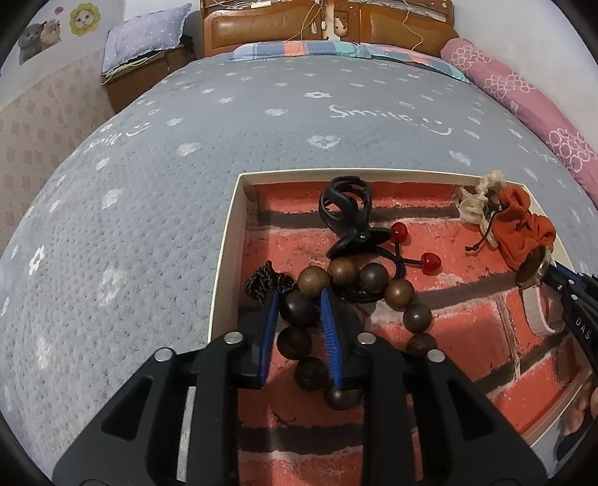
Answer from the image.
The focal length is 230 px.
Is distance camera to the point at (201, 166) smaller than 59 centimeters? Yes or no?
yes

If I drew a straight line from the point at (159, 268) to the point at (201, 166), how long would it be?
approximately 14.1 centimeters

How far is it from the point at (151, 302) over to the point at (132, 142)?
approximately 35.9 centimeters

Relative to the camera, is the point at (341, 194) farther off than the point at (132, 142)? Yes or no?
no

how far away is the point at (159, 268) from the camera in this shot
approximately 16.2 centimeters

